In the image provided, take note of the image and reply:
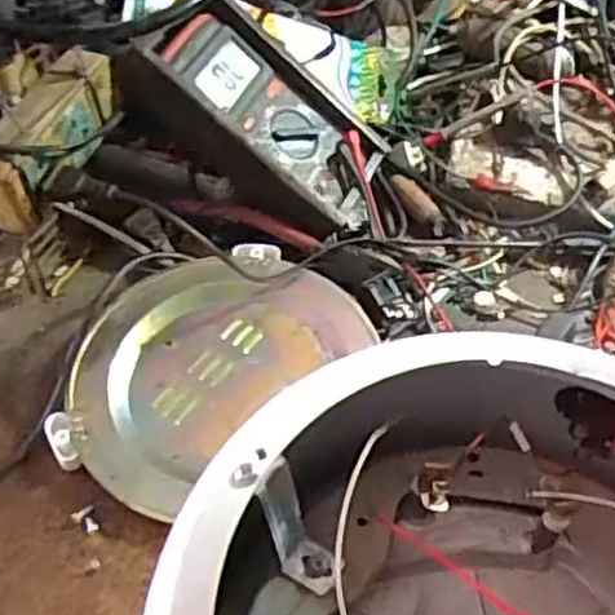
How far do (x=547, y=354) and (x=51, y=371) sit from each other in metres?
0.376

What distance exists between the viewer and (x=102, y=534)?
1.612ft

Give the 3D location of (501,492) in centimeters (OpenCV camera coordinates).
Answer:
(8.7, 8.3, 35.5)

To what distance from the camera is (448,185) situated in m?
0.698

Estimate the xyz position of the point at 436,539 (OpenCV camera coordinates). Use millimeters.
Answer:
(56, 101, 347)

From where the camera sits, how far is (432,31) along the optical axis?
0.796 meters

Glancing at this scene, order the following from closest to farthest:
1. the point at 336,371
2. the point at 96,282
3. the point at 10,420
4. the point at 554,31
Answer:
the point at 336,371, the point at 10,420, the point at 96,282, the point at 554,31

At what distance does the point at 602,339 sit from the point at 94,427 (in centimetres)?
36.4

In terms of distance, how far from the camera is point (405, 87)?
0.760m

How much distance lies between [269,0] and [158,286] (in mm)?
344

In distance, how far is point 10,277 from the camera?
607mm

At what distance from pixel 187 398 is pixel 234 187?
186mm

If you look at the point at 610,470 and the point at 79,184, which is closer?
the point at 610,470

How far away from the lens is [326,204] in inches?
24.80

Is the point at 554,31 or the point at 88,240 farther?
the point at 554,31

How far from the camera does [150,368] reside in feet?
1.825

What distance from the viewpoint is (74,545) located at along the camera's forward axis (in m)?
0.490

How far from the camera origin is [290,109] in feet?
2.131

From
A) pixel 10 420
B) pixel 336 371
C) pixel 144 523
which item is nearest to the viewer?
pixel 336 371

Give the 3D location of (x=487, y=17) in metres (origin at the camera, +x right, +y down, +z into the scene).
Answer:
(0.183, -0.295, 0.793)

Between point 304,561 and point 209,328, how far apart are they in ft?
0.913

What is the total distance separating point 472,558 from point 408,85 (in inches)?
20.97

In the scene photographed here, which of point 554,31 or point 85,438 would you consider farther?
point 554,31
